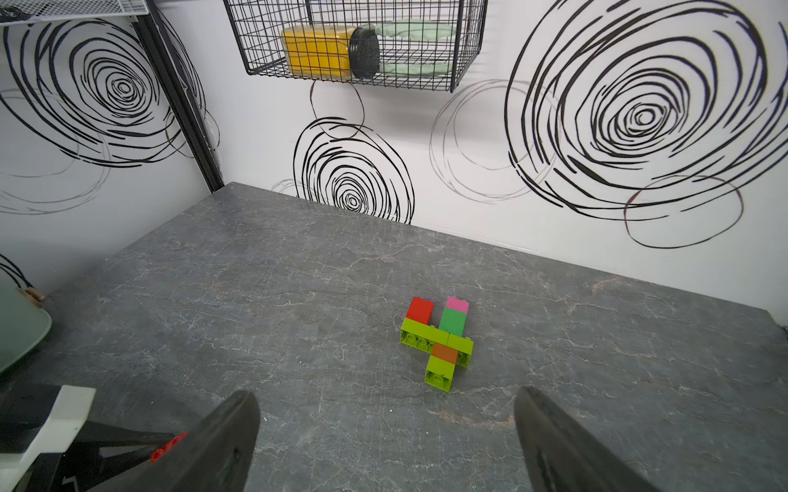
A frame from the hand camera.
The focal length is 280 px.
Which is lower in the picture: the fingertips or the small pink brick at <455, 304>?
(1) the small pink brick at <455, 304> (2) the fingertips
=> (2)
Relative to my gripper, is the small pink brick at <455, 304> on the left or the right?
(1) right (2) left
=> (1)
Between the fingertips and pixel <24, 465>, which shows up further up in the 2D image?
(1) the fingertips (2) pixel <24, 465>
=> (1)
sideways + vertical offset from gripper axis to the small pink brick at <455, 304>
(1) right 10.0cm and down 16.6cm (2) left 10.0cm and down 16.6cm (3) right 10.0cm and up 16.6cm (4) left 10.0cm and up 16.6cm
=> (1)
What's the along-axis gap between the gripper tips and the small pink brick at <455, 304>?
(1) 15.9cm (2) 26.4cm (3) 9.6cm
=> (2)
